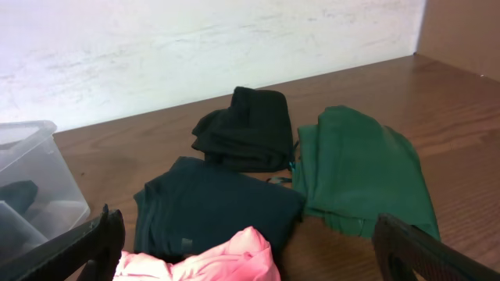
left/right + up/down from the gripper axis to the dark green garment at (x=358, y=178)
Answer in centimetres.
It's 11 centimetres right and 7 centimetres down in the gripper's frame.
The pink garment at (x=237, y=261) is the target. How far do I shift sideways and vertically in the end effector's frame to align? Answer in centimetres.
Aligning the claw with the pink garment at (x=237, y=261) in the end effector's frame takes 1 centimetre left and 10 centimetres down.
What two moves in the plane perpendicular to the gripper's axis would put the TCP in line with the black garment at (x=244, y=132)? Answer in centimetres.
The sideways and vertical offset from the gripper's axis to the black garment at (x=244, y=132) is 1 centimetre left and 7 centimetres down.
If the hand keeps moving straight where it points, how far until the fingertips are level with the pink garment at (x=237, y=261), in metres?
The pink garment at (x=237, y=261): 0.07 metres.
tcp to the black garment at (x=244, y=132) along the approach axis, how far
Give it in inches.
About 10 inches, forward only.
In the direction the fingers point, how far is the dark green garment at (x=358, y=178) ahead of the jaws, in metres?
Approximately 0.15 metres.
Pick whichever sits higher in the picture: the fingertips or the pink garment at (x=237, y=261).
In the picture, the fingertips appear higher than the pink garment at (x=237, y=261).
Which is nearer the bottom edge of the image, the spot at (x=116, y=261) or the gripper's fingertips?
The spot at (x=116, y=261) is nearer the bottom of the image than the gripper's fingertips.
